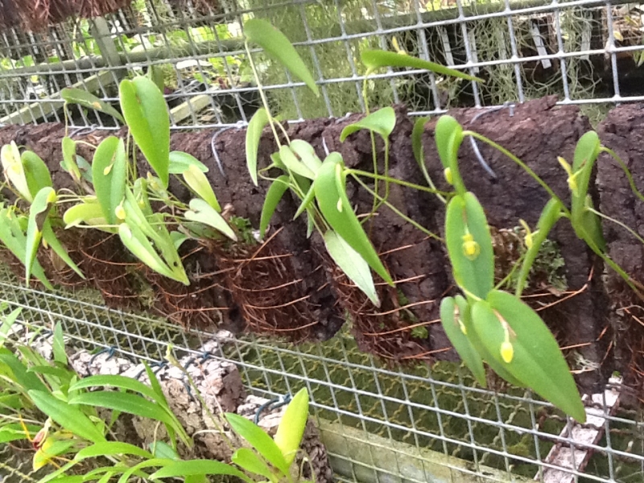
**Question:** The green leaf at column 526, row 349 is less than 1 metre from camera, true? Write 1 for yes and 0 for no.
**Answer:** 1

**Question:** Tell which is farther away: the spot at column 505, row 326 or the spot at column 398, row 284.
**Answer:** the spot at column 398, row 284

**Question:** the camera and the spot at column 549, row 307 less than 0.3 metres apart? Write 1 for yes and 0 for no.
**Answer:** 0

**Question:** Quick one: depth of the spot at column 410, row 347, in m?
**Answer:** 0.759 metres

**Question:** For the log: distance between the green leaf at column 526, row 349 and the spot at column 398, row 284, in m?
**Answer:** 0.218 metres

